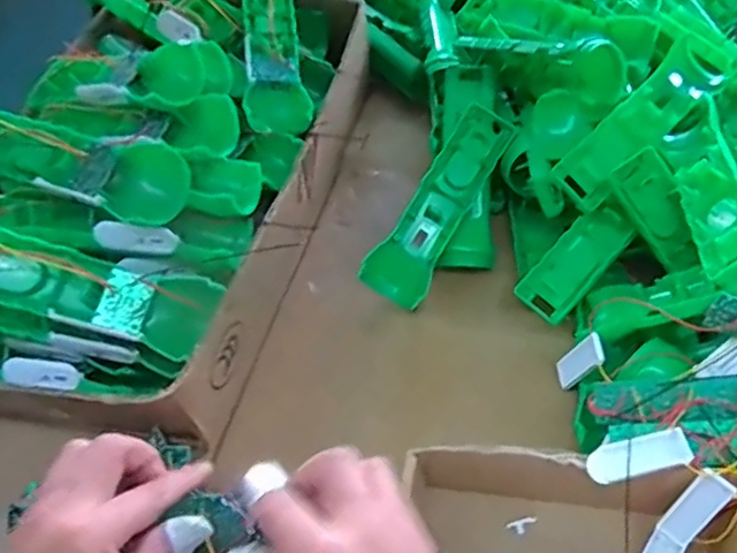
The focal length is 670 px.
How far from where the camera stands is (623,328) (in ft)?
1.44

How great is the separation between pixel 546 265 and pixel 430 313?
95 millimetres

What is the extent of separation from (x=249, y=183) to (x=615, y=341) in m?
0.28

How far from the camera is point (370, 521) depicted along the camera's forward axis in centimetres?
29.5

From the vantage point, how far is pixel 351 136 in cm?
64.4

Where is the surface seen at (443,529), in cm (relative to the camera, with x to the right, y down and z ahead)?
(4.9, 15.6, 40.9)

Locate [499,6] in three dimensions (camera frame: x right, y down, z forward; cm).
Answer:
(11.8, -23.7, 58.5)

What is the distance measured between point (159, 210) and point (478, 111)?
24.4cm

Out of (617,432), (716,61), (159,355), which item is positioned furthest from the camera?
(716,61)

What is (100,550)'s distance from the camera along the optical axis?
1.072 ft

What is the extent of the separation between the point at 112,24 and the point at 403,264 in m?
0.33

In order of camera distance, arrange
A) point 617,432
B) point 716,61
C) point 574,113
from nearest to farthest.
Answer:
1. point 617,432
2. point 574,113
3. point 716,61

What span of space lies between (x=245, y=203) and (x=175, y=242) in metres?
0.06

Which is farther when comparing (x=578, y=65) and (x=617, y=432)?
(x=578, y=65)

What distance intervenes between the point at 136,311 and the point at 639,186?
33.6cm

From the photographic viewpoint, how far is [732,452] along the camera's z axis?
1.151 feet

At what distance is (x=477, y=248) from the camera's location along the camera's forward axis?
52.5cm

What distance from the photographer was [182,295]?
450mm

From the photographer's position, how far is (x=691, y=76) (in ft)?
1.60

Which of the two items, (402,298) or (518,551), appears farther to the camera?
(402,298)

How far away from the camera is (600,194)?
472 mm

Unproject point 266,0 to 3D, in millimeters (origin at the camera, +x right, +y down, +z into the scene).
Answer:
(-82, -238, 614)
